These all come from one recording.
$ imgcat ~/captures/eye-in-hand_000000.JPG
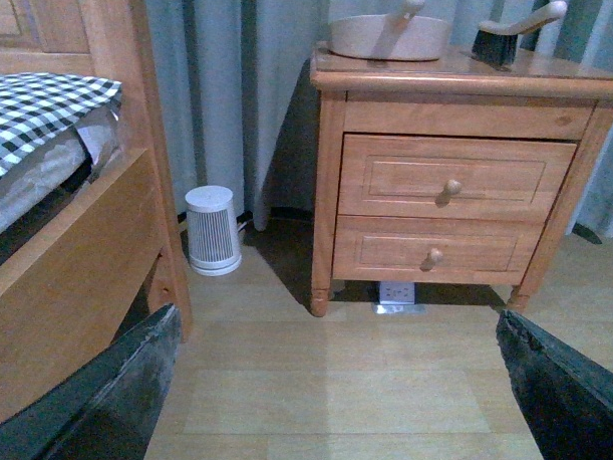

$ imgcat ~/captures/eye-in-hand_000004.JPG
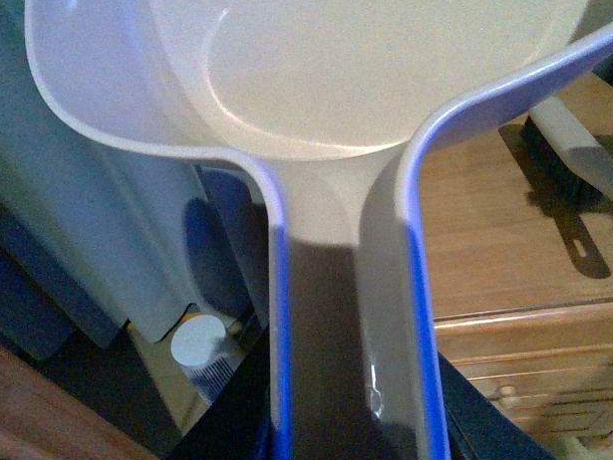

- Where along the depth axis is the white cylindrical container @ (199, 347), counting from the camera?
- 75.2 cm
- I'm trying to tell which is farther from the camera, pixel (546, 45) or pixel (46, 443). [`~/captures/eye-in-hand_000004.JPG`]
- Pixel (46, 443)
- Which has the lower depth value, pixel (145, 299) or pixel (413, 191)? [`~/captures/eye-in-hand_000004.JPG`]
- Pixel (413, 191)
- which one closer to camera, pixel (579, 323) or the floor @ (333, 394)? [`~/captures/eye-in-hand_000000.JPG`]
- The floor @ (333, 394)
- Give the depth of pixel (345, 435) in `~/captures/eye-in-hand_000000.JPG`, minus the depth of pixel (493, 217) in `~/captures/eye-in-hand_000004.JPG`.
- 20.2 cm
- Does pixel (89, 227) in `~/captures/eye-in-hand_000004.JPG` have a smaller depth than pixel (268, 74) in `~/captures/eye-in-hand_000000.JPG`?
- Yes
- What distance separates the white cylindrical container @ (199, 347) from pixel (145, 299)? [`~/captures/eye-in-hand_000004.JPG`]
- 20.4 cm
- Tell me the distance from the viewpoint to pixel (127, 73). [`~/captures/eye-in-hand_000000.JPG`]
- 52.2 cm
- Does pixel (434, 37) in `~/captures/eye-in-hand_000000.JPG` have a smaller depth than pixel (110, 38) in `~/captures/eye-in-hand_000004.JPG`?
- No
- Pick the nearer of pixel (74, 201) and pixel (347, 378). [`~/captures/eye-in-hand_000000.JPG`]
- Pixel (74, 201)
